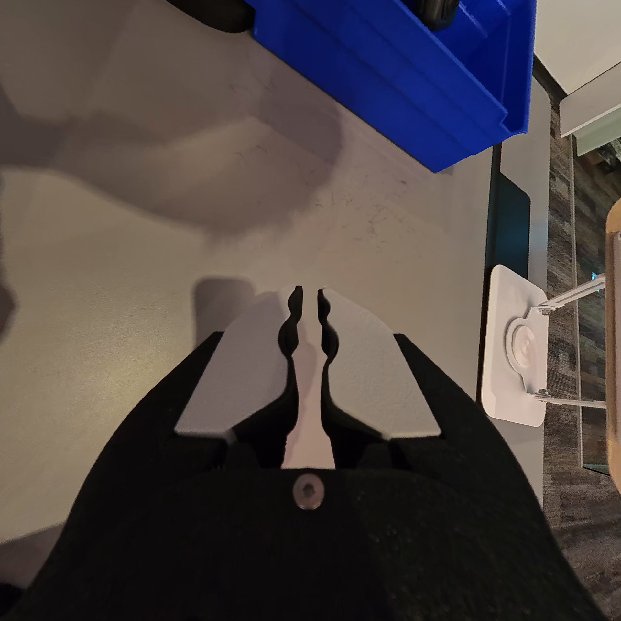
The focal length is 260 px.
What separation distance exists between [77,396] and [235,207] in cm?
18.1

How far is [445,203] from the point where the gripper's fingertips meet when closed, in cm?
32.2

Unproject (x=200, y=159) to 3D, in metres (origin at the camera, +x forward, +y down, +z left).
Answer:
(0.222, -0.129, 0.094)

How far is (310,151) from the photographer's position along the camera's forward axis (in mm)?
272

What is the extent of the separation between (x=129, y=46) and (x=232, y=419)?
0.302m

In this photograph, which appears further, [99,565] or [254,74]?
[254,74]

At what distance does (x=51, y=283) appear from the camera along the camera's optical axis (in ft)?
0.563

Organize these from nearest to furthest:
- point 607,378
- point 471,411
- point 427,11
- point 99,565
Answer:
point 99,565 < point 471,411 < point 427,11 < point 607,378

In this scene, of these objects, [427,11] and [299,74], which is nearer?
[427,11]

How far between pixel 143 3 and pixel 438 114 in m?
0.283

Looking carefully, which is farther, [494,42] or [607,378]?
[494,42]

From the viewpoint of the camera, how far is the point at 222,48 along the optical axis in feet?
0.787

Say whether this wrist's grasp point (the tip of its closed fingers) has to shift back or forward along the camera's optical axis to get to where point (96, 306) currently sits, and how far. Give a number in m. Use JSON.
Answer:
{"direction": "forward", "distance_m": 0.038}

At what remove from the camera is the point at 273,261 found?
0.794 ft

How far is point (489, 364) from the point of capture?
36.3 cm

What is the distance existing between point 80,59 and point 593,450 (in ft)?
10.610

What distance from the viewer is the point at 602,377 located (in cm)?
224.0

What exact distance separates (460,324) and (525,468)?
0.245 meters

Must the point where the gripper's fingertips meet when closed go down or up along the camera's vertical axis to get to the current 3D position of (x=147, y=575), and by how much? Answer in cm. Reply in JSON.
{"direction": "down", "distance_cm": 5.0}

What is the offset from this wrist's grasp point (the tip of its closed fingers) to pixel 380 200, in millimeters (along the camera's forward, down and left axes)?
(167, -120, -84)

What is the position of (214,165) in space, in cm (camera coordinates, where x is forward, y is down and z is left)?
(22.7, -12.6, 8.4)

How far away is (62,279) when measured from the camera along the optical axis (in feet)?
0.572

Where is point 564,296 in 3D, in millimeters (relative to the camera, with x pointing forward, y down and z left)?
(367, -20, -358)

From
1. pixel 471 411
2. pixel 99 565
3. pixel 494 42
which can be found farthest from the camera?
pixel 494 42

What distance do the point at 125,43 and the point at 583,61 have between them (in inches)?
142.50

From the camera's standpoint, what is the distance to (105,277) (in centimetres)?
18.5

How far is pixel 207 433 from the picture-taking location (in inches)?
2.44
